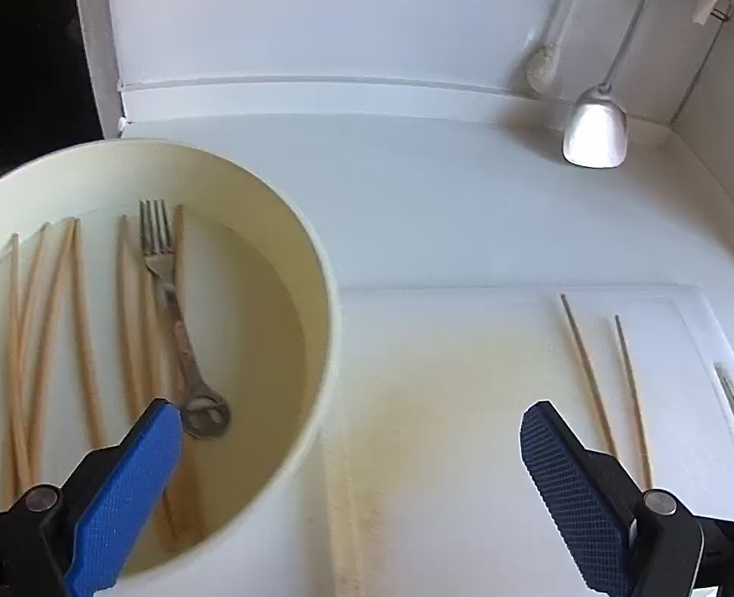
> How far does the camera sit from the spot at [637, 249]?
16.4 inches
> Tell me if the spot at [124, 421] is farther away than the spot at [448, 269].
No
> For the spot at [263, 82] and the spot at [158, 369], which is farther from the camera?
The spot at [263, 82]
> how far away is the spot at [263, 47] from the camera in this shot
15.8 inches
